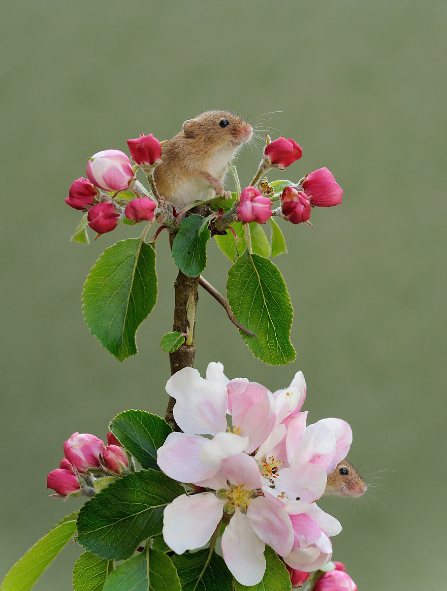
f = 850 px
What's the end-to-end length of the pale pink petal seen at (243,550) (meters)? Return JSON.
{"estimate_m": 0.023}
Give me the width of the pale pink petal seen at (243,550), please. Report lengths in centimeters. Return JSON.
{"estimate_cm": 1.3}
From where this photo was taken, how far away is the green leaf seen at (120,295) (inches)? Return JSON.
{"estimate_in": 11.3}
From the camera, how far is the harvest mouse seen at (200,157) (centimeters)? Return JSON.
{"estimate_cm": 33.8}
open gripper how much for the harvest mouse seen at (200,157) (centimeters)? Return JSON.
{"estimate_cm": 2.6}
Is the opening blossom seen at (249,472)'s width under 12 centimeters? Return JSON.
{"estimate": true}
